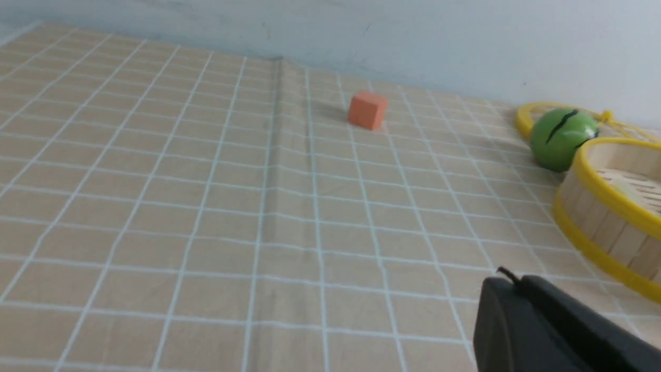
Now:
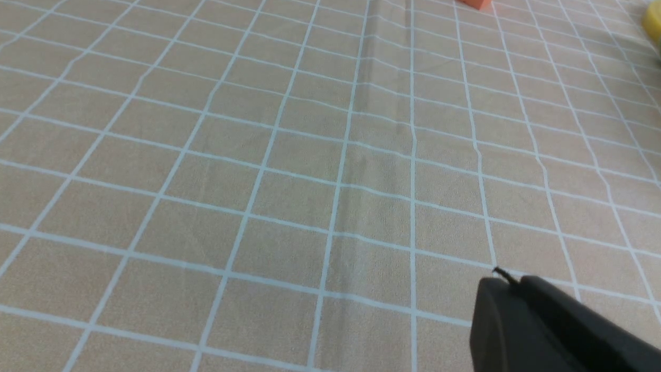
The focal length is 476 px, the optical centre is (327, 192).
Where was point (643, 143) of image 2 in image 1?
[530, 239]
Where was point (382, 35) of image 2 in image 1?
[285, 164]
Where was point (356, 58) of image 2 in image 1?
[261, 189]
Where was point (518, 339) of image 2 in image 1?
on the gripper
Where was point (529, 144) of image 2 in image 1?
[428, 254]
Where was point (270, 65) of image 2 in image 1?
[175, 207]
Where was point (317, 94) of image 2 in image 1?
[224, 231]
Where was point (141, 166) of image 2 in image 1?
[34, 337]
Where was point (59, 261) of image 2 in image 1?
out of view
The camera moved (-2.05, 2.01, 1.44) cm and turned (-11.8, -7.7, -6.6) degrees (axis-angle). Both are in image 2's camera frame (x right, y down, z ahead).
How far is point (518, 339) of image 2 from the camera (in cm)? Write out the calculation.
In image 1: it moves with the camera, so can't triangulate
Depth by eye ≈ 9.1 cm
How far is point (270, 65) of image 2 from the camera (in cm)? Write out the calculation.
In image 1: (175, 207)
Lens distortion: small
Corrected for the turn = (175, 207) rotated by (11.8, 7.7, 6.6) degrees = (246, 95)
Shift in y = 95 - 65 = 30 px
Pixels from centre = 95 - 192 = -97 px
Depth = (focal length · move down - pixels from centre · move ahead) / shift = (476 · 2.01 - (-97) · 1.44) / 30 = (956.76 - (-139.68)) / 30 = 1096.44 / 30 = 36.5 cm
